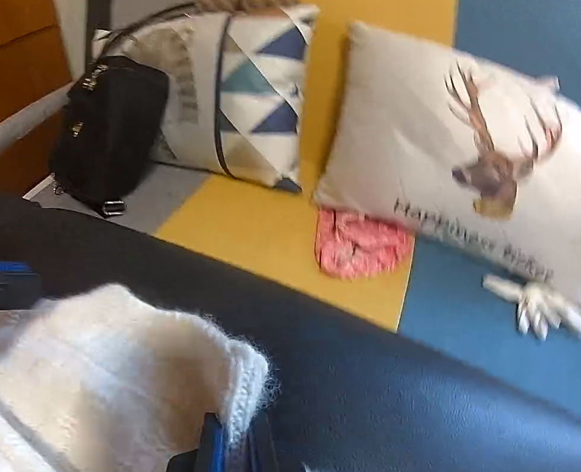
Input: Which one's nearer, the surface at (x=25, y=355) or the surface at (x=225, y=105)?
Output: the surface at (x=25, y=355)
Input: What's the distance from my viewpoint to the surface at (x=479, y=462)?
Output: around 13.6 cm
Input: Work out how far the surface at (x=62, y=408) is from the camera's viewpoint.
Output: around 12.7 cm
Input: Where along the depth axis is the surface at (x=51, y=323), counting from the camera?
Output: around 16.2 cm
Input: What distance is the surface at (x=151, y=432) from the camera at?
Output: around 12.0 cm
